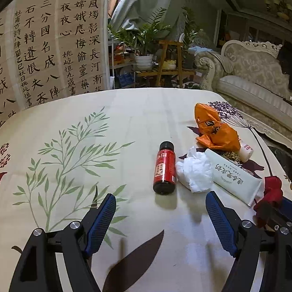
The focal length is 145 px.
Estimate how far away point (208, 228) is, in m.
0.132
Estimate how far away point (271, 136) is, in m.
1.216
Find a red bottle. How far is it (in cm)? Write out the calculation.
Pixel: (165, 168)
Edges: (155, 167), (175, 168)
Size in the image = sqrt((175 - 155)^2 + (168 - 167)^2) = 20 px
Real size: about 2.3 cm
Depth = focal length * real size / size in the image = 145 * 2.3 / 20 = 16.7 cm
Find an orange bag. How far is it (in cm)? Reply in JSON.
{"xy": [217, 131], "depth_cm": 18.5}
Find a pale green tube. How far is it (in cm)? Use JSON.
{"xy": [231, 178], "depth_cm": 16.1}
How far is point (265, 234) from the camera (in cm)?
6.4
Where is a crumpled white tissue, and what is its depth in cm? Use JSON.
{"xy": [194, 171], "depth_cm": 14.0}
